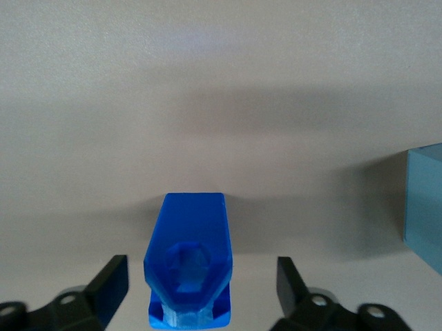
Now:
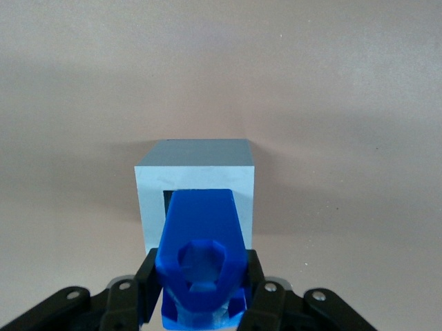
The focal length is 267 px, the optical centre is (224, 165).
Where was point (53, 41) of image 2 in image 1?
[283, 45]
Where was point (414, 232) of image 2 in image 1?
out of view
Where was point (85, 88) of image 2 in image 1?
[321, 100]
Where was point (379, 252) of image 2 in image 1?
out of view
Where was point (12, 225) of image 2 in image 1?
hidden
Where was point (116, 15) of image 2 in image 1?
out of view
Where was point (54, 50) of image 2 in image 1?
[283, 57]
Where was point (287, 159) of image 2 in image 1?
out of view
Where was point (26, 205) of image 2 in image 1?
hidden
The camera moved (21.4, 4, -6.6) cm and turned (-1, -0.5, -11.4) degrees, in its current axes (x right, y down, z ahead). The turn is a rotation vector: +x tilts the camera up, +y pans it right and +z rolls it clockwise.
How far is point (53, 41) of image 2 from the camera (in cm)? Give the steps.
Same point in image 1: (283, 45)
Lens distortion: small
Corrected for the turn = (283, 45) rotated by (1, 0.5, 11.4) degrees = (309, 54)
Parallax in x = 309 - 53 = 256 px
Pixels from centre = 309 - 224 = 85 px
Depth = (focal length * move right - pixels from centre * move ahead) / parallax = (267 * 21.4 - 85 * (-6.6)) / 256 = (5713.8 - (-561)) / 256 = 6274.8 / 256 = 24.5 cm
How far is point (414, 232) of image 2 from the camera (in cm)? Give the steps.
Same point in image 1: out of view, so can't triangulate
Depth ~ 30.7 cm
